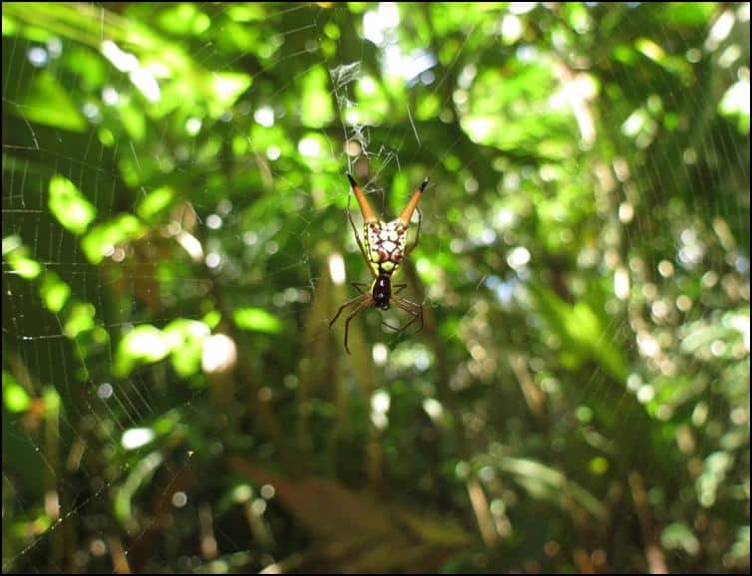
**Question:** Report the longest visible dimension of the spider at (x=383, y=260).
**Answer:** approx. 26 millimetres

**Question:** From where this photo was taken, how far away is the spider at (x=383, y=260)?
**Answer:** approx. 148 millimetres

